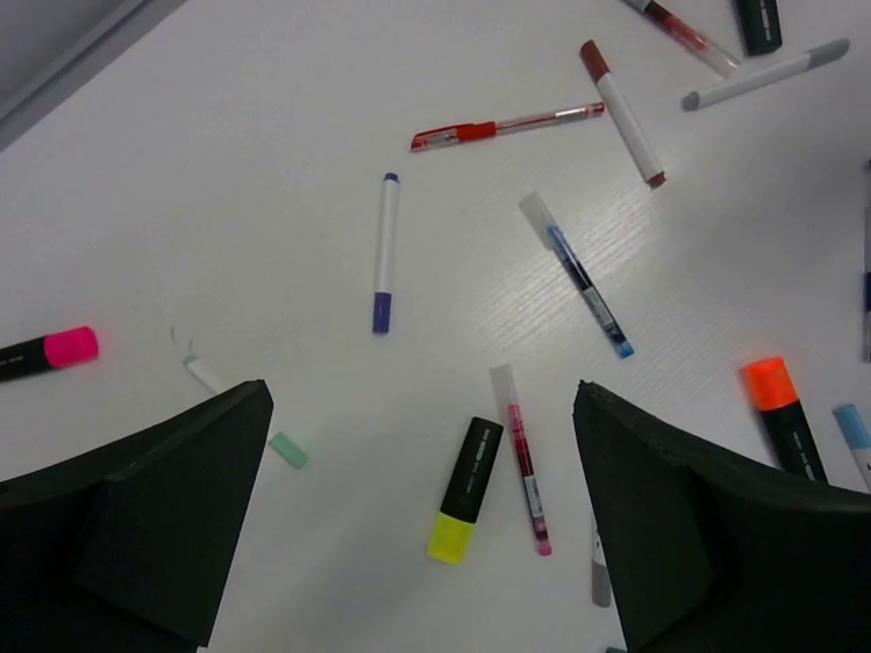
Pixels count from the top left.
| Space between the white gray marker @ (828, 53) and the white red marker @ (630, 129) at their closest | 3.7 cm |
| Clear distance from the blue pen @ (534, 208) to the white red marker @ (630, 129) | 7.2 cm |
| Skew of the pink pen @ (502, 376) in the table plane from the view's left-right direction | 75° |
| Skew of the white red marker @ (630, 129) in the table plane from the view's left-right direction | 65° |
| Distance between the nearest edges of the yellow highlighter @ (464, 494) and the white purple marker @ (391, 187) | 9.1 cm |
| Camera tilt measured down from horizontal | 84° |
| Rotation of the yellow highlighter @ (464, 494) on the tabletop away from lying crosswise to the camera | 71° |
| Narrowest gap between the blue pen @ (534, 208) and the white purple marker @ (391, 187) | 9.2 cm |
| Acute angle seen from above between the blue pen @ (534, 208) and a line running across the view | 58° |
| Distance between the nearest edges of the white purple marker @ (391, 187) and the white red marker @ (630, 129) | 16.6 cm |
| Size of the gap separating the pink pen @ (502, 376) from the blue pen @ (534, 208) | 7.1 cm |
